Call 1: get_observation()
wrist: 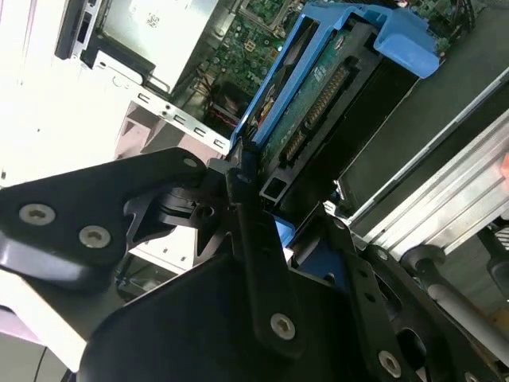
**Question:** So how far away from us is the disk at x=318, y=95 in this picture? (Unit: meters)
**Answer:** 0.112 meters

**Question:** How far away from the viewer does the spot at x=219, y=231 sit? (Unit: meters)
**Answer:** 0.103 meters

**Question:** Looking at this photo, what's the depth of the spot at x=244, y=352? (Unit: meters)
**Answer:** 0.062 meters

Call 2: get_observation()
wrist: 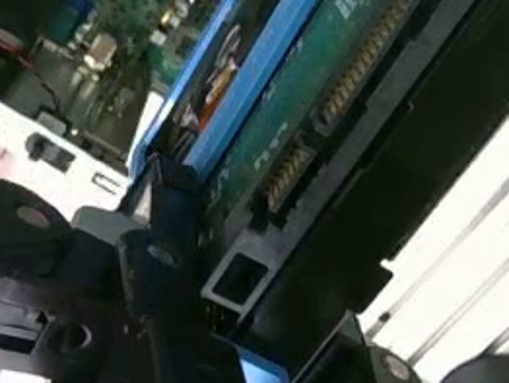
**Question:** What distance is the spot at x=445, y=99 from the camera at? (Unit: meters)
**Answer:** 0.119 meters

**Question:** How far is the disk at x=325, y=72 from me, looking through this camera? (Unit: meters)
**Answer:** 0.122 meters

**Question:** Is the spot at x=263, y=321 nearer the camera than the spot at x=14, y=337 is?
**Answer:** no

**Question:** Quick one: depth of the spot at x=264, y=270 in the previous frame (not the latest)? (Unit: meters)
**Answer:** 0.076 meters

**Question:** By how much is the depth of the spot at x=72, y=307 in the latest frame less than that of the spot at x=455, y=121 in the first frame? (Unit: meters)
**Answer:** 0.183 meters

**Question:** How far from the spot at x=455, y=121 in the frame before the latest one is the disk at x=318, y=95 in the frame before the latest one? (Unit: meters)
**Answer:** 0.244 meters

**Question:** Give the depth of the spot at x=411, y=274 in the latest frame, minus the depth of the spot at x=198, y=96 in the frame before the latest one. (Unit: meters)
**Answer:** 0.179 meters

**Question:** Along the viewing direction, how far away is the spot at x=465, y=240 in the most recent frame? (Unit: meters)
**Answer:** 0.522 meters

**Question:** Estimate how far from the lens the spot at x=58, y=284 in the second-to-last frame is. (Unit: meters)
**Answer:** 0.064 meters

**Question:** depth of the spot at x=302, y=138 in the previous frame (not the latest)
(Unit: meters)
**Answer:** 0.118 meters

